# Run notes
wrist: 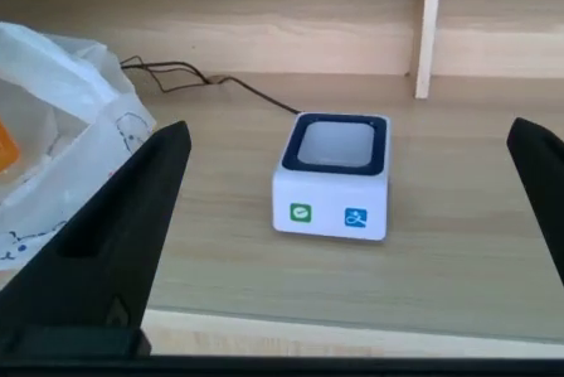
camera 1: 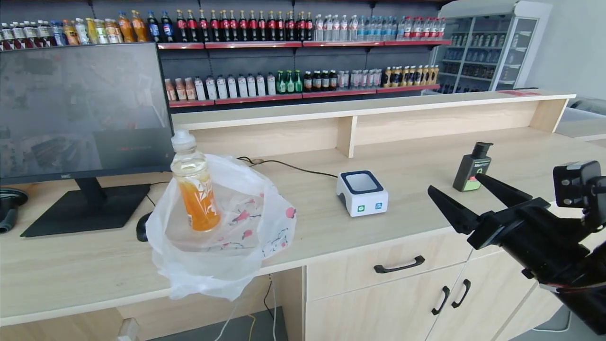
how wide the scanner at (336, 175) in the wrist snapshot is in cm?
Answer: 9.0
